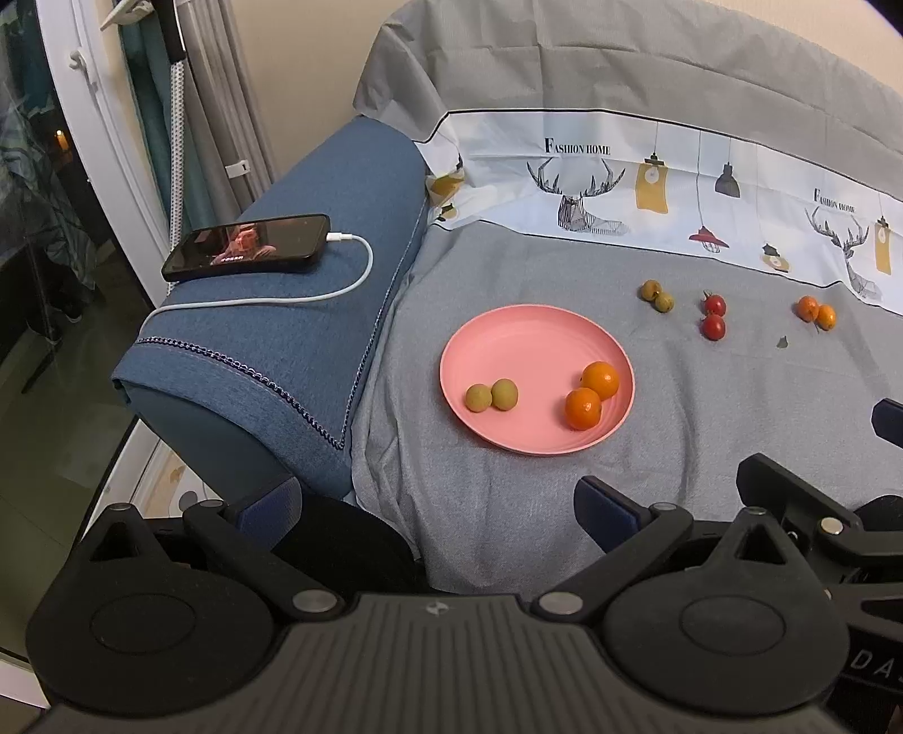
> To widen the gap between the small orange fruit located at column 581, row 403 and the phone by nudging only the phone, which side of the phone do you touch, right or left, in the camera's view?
Right.
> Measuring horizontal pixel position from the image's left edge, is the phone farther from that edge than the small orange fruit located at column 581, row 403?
No.
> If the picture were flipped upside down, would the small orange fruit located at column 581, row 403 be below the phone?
No.
